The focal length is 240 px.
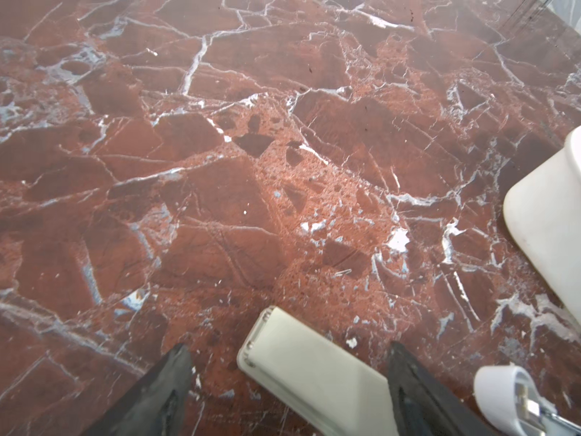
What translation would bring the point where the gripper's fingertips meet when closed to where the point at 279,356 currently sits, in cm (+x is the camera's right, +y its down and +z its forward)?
(-0.3, 0.5, 1.1)

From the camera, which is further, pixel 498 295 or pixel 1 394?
pixel 498 295

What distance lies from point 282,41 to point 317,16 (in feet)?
0.26

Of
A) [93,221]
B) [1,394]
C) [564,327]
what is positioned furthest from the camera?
[564,327]

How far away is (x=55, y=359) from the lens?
116 mm

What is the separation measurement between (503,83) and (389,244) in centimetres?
30.3

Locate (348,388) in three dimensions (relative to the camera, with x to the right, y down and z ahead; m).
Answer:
(0.024, 0.067, 0.103)

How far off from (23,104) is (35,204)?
0.08m

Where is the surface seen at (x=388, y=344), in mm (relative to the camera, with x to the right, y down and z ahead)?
(59, 71, 148)

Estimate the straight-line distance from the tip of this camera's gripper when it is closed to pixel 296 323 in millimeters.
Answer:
19

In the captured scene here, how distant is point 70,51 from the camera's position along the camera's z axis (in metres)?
0.20

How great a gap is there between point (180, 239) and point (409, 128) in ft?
0.74

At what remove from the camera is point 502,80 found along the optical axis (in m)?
0.32

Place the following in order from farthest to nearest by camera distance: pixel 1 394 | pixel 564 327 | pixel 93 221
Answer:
pixel 564 327 → pixel 93 221 → pixel 1 394

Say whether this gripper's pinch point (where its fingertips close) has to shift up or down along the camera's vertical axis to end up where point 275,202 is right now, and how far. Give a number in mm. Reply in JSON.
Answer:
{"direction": "up", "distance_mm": 61}

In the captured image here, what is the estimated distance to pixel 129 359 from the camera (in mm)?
121

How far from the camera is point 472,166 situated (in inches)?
9.20

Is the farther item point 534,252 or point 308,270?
point 534,252

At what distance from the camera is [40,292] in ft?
0.41

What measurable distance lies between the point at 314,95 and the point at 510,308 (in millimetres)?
224

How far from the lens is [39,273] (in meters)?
0.13

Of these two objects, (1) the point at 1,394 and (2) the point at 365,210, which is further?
(2) the point at 365,210

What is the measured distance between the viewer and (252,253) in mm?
156

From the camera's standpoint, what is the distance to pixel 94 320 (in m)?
0.12

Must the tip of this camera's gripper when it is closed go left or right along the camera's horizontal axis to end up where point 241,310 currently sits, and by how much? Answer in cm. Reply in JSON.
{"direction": "left", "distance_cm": 2.6}

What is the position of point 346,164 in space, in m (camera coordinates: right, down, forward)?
(0.046, -0.041, 0.204)

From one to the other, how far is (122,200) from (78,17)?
0.19m
